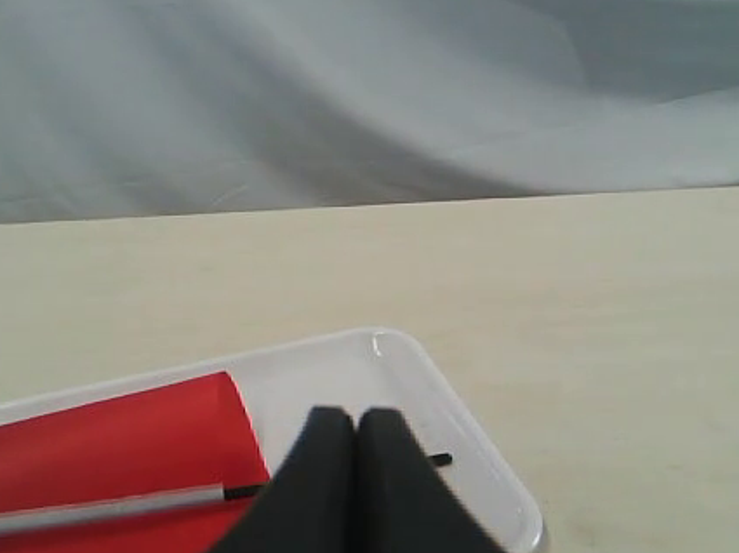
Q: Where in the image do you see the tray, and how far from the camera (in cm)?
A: <353, 369>, 50.4 centimetres
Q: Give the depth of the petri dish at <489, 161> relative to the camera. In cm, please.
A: No petri dish in view, so I can't say.
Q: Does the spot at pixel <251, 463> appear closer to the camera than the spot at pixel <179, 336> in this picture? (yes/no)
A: Yes.
